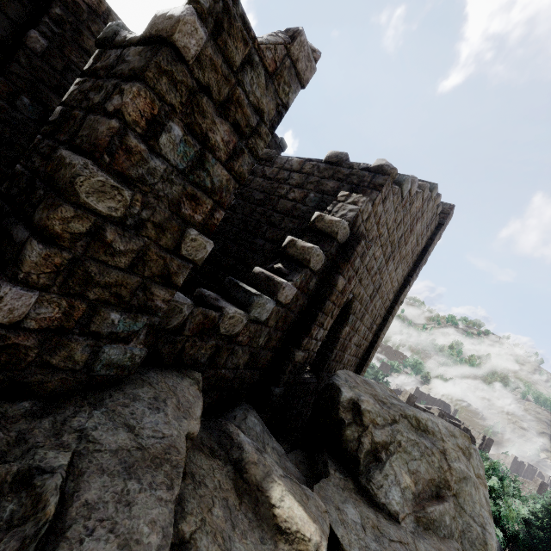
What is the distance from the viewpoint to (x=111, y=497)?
1.80 meters

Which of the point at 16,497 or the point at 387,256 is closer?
the point at 16,497

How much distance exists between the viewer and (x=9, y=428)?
1.93m

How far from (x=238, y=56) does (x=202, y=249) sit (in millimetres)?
1767

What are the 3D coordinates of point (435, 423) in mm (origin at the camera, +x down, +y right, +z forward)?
(4105, 4440, 7660)

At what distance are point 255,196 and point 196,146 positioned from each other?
22.1 feet

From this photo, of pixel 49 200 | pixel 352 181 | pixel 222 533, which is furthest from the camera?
pixel 352 181

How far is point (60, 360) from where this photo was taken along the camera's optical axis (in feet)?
7.50

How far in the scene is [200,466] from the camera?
299 centimetres

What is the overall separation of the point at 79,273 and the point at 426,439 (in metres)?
8.51

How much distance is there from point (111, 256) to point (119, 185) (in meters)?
0.58

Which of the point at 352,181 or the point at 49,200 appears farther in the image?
the point at 352,181

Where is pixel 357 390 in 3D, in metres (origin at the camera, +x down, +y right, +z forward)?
(2.72, 1.95, 6.53)

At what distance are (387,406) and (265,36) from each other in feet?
25.5

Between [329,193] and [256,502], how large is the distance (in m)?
6.99

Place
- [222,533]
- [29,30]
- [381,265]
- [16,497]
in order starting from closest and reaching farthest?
[16,497], [222,533], [29,30], [381,265]

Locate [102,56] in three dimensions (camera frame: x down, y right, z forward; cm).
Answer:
(-201, -159, 252)

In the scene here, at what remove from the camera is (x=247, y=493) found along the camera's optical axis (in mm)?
2947

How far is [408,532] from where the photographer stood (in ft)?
16.4

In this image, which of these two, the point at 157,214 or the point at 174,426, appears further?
the point at 174,426

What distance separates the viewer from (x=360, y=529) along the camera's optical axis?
4324 mm

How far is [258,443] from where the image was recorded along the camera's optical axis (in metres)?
4.71

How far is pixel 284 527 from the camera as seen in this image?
2746 mm
